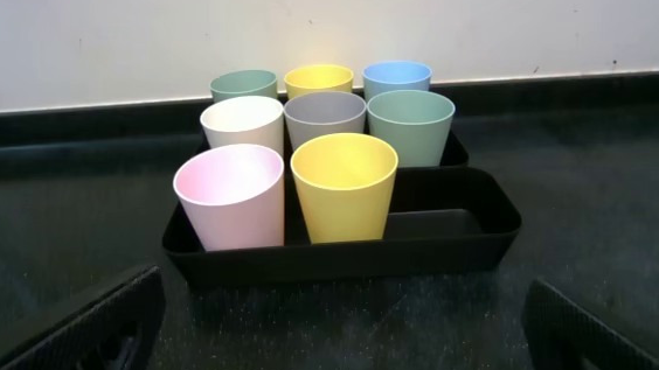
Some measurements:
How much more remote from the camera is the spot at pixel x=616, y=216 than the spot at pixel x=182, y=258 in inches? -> Looks like 3.2 inches.
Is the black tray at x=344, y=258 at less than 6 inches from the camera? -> no
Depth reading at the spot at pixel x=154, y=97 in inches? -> Estimated at 21.0 inches.
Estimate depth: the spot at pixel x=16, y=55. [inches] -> About 19.4 inches from the camera.
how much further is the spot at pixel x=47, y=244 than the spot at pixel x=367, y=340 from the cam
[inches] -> Close to 3.8 inches.
